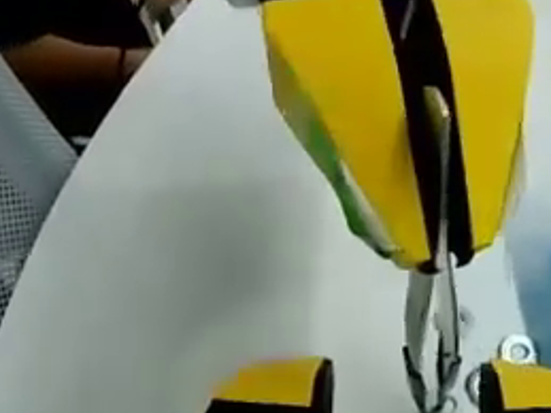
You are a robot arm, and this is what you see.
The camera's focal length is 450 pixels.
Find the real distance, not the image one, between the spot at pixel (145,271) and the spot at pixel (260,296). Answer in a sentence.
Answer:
The actual distance between the spot at pixel (145,271) and the spot at pixel (260,296) is close to 2.2 in.
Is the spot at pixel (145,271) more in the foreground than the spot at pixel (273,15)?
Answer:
no
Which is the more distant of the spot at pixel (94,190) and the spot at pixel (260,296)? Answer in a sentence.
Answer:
Depth comparison of the spot at pixel (94,190) and the spot at pixel (260,296): the farther is the spot at pixel (94,190).
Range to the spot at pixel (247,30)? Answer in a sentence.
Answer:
From the look of it, the spot at pixel (247,30) is 13.9 in from the camera.
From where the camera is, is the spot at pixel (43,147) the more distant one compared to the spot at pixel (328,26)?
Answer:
yes
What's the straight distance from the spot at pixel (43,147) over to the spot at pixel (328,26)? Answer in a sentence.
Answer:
Measured point to point, the spot at pixel (43,147) and the spot at pixel (328,26) are 9.5 in apart.
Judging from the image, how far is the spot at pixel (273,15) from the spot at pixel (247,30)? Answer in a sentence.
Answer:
The segment joining the spot at pixel (273,15) and the spot at pixel (247,30) has a length of 12.0 in.
